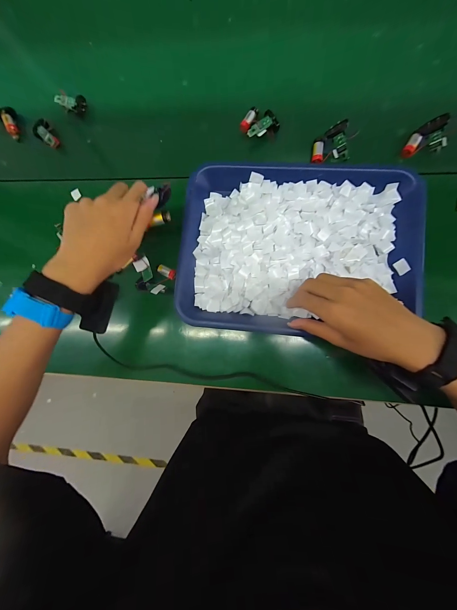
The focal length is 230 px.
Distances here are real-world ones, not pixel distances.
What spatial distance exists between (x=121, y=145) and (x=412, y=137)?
1.693 ft

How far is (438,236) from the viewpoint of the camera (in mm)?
440

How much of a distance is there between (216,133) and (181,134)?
7.5cm

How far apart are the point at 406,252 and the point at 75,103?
1.971 feet

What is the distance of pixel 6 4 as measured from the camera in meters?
0.497

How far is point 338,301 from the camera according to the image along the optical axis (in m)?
0.239

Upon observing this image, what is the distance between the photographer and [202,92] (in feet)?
1.534

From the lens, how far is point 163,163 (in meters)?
0.509

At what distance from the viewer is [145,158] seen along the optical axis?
0.495 m

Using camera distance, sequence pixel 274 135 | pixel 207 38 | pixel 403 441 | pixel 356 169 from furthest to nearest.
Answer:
pixel 403 441
pixel 207 38
pixel 274 135
pixel 356 169

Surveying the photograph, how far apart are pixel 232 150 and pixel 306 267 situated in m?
0.361

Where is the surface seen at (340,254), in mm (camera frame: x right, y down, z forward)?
(165, -74, 344)

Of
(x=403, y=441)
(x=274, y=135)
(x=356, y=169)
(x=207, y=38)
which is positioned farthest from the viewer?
(x=403, y=441)

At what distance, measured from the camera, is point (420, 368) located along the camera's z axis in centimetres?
22.1

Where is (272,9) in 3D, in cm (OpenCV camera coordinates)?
(7.8, -52.8, 41.6)

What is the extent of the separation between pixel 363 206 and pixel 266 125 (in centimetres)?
20.1

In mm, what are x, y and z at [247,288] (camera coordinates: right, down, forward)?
(28, -25, 354)

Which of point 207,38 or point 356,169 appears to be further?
point 207,38

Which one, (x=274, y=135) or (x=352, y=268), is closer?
(x=352, y=268)

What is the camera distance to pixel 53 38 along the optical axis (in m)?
0.526

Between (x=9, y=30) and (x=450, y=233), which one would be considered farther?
(x=9, y=30)

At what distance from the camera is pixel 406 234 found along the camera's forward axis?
1.082 feet

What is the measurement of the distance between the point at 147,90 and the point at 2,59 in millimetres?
439
